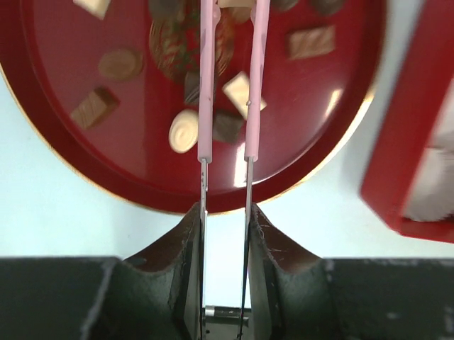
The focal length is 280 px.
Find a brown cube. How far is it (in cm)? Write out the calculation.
Position in the image: (309, 42)
Opposite edges: (288, 46), (334, 39)
Size in the image = √((334 − 288)² + (46 − 39)²) = 47 px
Actual size ≈ 3.6 cm
Distance from the camera = focal length × actual size / size in the image = 280 × 3.6 / 47 = 21.4 cm
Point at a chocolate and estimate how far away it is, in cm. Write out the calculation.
Position in the image: (100, 103)
Opposite edges: (78, 125), (110, 93)
Size in the image = √((110 − 78)² + (125 − 93)²) = 45 px
Actual size ≈ 3.9 cm
Distance from the camera = focal length × actual size / size in the image = 280 × 3.9 / 45 = 24.3 cm
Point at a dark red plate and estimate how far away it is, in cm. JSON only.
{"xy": [54, 44], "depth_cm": 23.2}
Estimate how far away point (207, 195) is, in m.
0.277
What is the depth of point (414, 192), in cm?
25.7
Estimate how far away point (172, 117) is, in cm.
25.4
